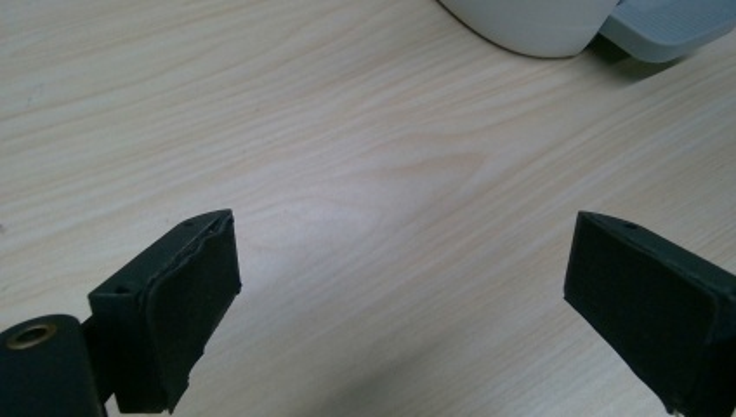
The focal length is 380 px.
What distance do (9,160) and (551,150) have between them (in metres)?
0.262

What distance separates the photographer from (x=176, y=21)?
0.746ft

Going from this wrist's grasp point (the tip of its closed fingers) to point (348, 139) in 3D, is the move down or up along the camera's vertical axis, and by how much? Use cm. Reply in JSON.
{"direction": "up", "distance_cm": 4.2}

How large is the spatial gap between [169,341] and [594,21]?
0.231 meters

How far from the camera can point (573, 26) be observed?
194 millimetres

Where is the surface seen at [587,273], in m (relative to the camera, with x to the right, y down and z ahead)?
(0.050, 0.015, 0.086)

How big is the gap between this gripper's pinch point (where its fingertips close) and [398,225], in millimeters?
54

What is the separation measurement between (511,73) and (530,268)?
0.375 ft

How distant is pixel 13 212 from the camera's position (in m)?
0.166

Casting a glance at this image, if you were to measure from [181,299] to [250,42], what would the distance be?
0.624 feet

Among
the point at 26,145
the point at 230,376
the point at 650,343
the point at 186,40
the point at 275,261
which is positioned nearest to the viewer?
the point at 650,343

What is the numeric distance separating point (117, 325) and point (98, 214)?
0.433ft

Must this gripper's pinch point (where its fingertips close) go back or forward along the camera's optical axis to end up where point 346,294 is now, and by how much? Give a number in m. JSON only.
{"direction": "forward", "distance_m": 0.040}

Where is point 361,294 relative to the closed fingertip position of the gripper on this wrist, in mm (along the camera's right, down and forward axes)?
(-12, 27, 40)

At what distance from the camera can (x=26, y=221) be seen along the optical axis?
0.164 meters

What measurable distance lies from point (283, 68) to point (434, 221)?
121 millimetres

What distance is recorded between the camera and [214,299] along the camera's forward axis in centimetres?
8.5

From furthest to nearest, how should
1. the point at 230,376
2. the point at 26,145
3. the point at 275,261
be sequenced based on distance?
1. the point at 26,145
2. the point at 275,261
3. the point at 230,376

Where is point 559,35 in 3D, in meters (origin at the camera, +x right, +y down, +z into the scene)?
(0.102, -0.092, 0.198)

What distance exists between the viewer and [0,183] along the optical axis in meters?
0.173

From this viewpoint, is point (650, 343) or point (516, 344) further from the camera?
point (516, 344)

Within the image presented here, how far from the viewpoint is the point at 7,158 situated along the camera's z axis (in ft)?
0.588

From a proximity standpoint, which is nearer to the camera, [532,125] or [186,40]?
[532,125]

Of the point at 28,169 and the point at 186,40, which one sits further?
the point at 186,40

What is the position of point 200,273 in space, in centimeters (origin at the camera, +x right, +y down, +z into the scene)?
(-3.5, 1.4, 7.9)

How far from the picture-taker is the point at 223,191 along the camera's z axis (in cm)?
17.3

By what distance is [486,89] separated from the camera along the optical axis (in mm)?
205
